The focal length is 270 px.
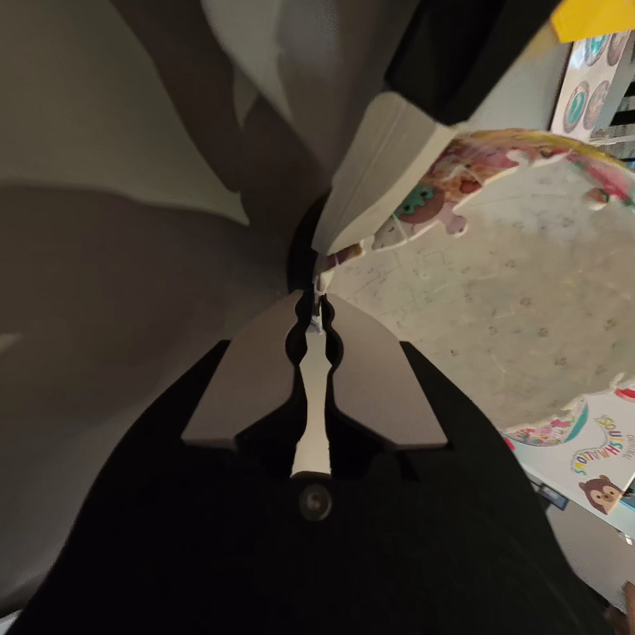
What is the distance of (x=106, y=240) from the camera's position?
0.10m

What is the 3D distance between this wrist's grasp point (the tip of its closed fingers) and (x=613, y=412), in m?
0.39

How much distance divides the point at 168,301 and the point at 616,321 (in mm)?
181

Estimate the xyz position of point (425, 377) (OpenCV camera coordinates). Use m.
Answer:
(0.033, 0.018, 0.080)

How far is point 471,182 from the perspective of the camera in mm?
76

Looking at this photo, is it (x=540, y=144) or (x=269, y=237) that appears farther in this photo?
(x=269, y=237)

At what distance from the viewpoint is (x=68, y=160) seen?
83 mm

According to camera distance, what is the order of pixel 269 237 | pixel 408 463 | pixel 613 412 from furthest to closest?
1. pixel 613 412
2. pixel 269 237
3. pixel 408 463

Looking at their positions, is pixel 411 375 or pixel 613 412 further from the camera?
pixel 613 412

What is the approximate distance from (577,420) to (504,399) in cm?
31.5

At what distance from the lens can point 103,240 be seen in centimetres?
9.5

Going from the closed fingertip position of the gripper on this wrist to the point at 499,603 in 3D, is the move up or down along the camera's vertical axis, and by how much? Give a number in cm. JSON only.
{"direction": "down", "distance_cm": 5.2}

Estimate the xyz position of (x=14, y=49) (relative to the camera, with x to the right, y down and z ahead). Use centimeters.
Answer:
(-8.0, -7.1, 7.0)

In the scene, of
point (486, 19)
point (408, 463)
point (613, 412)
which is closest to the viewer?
point (486, 19)

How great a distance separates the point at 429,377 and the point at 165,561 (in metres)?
0.07

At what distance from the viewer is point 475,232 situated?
0.361 ft

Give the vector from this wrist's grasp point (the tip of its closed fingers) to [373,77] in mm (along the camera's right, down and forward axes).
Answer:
(11, -34, -93)

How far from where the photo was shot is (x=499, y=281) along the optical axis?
134mm

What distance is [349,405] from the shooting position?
7.1 centimetres

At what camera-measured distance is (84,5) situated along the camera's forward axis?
7.5cm

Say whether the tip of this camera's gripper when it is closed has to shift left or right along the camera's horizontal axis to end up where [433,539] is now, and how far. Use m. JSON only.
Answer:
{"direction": "right", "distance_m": 0.020}

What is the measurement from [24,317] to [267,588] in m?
0.11

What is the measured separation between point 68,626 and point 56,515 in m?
0.12

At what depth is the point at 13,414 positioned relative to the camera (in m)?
0.10

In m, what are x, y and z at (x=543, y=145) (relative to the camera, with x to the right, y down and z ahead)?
(0.065, -0.049, 0.076)

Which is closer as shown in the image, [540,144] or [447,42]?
[447,42]

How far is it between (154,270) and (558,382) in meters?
0.18
